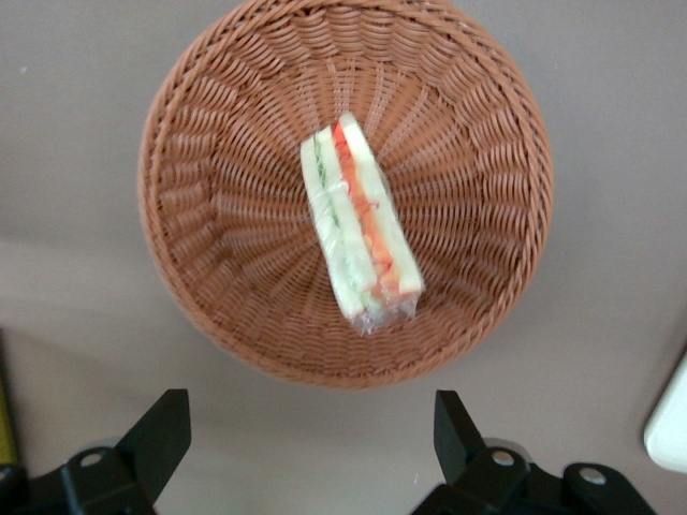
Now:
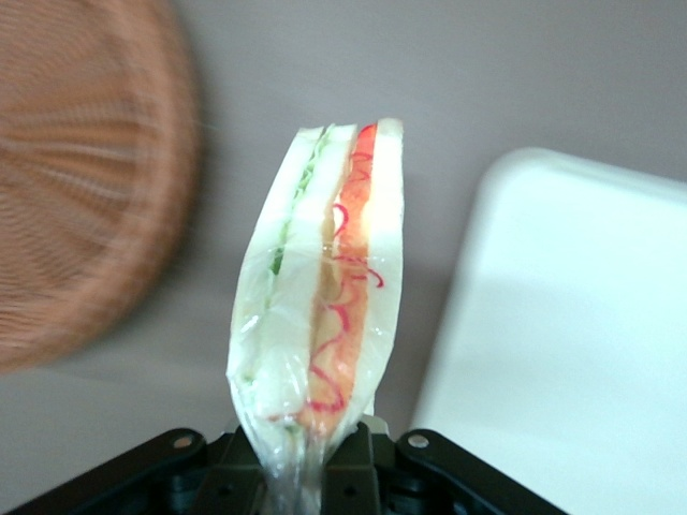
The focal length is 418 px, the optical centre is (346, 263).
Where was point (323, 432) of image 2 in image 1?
moved
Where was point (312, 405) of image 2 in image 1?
moved
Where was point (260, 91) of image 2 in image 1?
[569, 158]
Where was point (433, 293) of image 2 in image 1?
out of view
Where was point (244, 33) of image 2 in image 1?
[561, 112]
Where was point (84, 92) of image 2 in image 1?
[429, 170]
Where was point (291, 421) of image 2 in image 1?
moved
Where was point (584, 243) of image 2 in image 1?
out of view
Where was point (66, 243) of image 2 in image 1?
hidden
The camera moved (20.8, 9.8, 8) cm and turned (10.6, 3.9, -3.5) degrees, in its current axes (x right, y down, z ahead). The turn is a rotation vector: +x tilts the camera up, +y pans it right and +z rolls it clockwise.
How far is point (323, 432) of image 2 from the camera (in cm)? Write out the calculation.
In image 1: it moved, so can't triangulate
Depth by eye ≈ 10.5 cm
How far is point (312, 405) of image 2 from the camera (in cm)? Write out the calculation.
In image 1: it moved, so can't triangulate
Depth by eye ≈ 10.7 cm
